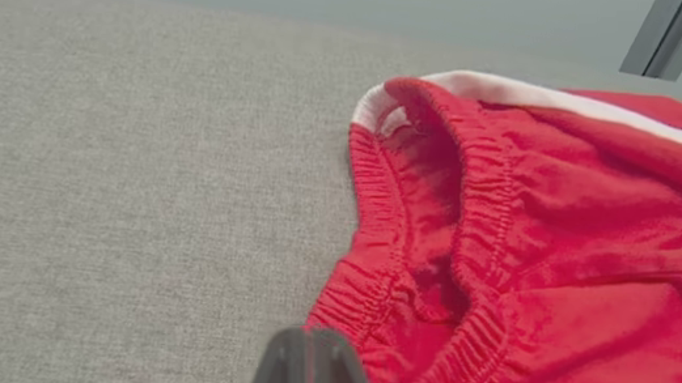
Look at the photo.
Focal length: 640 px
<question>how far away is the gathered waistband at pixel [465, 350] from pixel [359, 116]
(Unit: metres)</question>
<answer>Approximately 0.126 m.</answer>
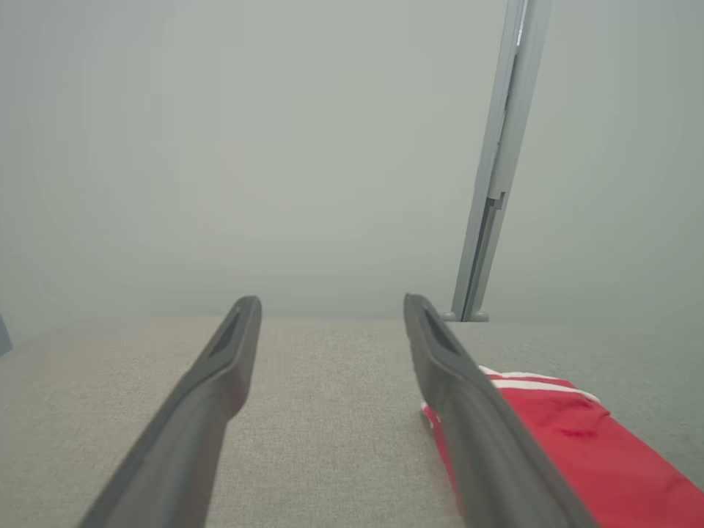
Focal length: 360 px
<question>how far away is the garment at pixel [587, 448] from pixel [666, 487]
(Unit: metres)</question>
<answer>Approximately 0.048 m.</answer>
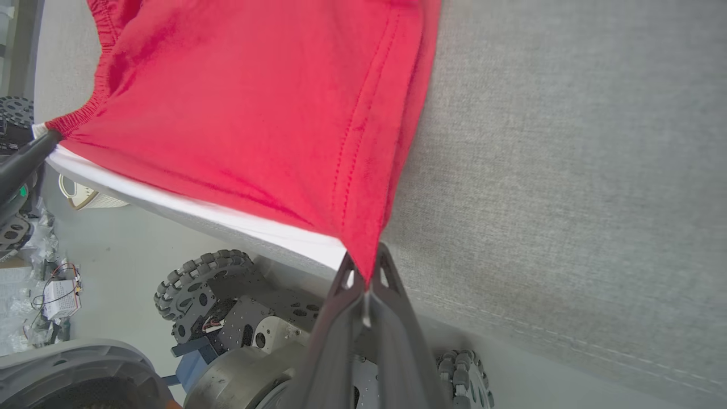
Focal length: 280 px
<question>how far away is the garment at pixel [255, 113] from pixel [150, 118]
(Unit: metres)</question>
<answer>Approximately 0.098 m.</answer>
